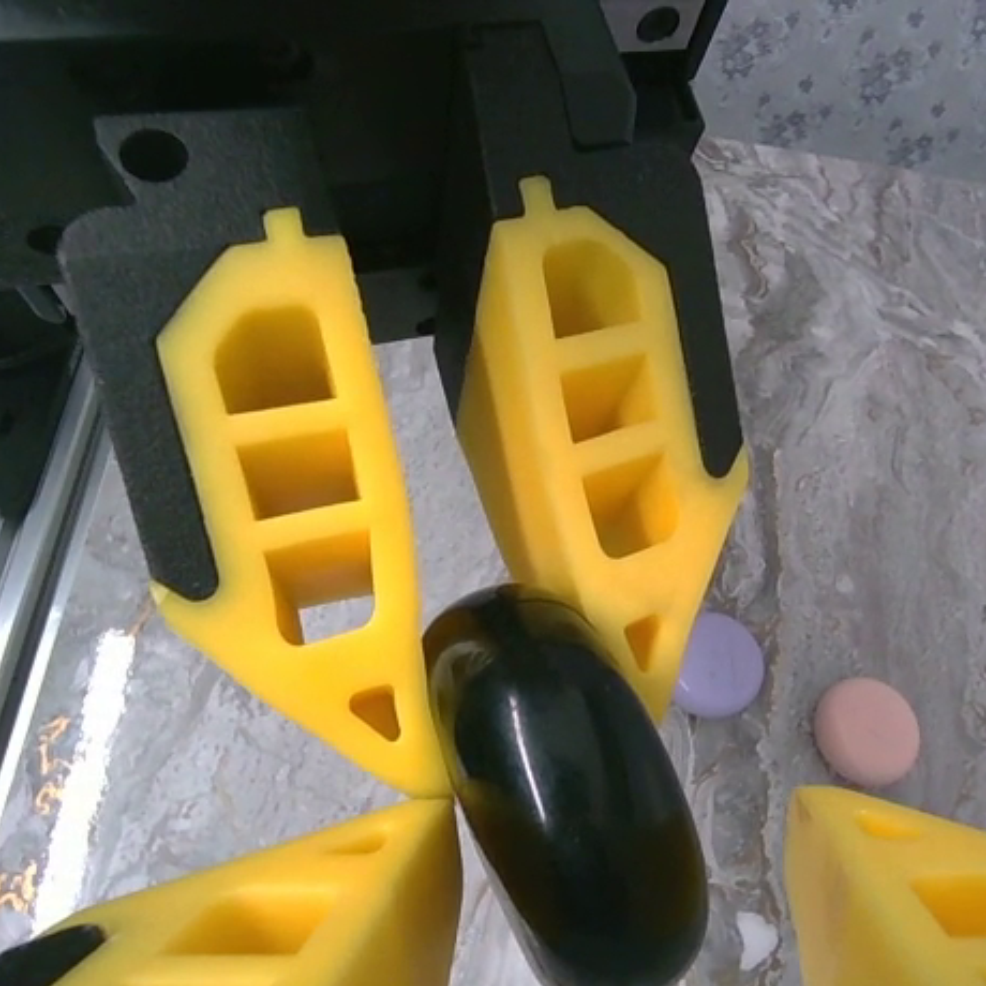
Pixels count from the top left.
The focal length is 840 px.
Operator: If this photo were printed as a transparency, would the lilac round case at <719, 663> appear on the right or left when viewed face-up? Format: JSON
Robot: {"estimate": "right"}
Operator: In standard image coordinates, is the x value of the lilac round case at <719, 663> less than half the image width? Format: JSON
Robot: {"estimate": "no"}
Operator: If this photo were flipped vertically, which side would the pink round case at <869, 729> be on, right or left? Format: JSON
Robot: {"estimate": "right"}
